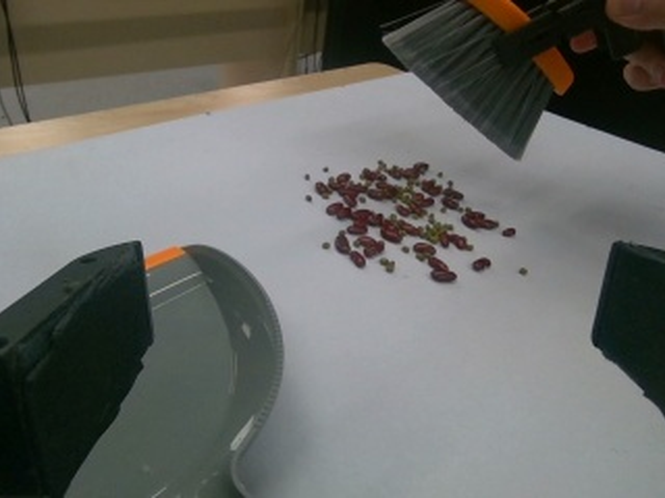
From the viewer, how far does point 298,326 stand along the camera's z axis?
0.245 metres

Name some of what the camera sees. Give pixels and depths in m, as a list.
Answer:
- grey bristles (476,67): 0.331 m

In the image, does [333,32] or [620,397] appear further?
[333,32]

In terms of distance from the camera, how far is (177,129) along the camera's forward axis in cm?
41.7

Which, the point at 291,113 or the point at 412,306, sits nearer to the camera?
the point at 412,306

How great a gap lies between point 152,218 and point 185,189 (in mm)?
43

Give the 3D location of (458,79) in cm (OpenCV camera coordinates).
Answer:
(9.3, -12.6, 33.4)

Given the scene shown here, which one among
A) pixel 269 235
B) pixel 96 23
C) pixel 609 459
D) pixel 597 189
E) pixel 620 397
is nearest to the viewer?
pixel 609 459

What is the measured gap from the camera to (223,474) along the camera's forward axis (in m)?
0.167

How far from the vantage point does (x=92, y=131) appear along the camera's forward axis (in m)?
0.424

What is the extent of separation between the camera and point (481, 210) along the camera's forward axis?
1.213 ft

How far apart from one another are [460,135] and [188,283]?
0.358 meters

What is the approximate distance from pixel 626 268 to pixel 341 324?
0.580 feet

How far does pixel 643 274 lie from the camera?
0.268 feet

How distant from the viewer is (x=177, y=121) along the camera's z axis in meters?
0.431

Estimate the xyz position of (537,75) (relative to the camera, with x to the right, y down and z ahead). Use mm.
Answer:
(151, -128, 334)

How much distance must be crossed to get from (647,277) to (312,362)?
6.64 inches

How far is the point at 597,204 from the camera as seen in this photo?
1.333 ft
